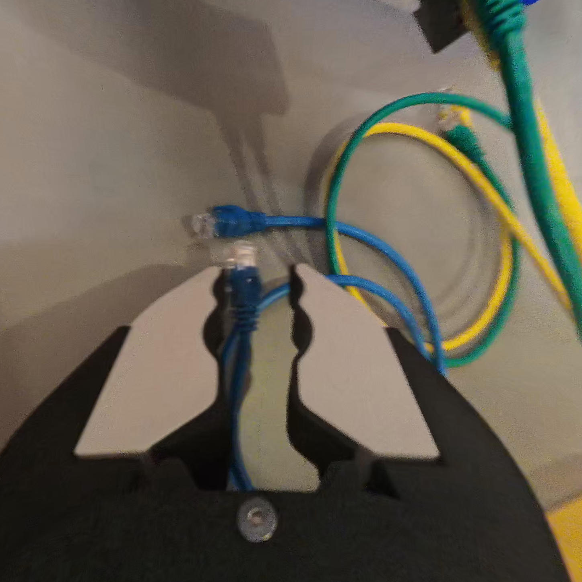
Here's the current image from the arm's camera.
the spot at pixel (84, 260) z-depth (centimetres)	14.4
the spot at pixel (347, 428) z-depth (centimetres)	6.7
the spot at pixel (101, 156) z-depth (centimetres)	15.3
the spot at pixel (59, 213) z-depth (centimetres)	14.2
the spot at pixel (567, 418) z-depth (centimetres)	28.7
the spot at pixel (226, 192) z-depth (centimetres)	18.0
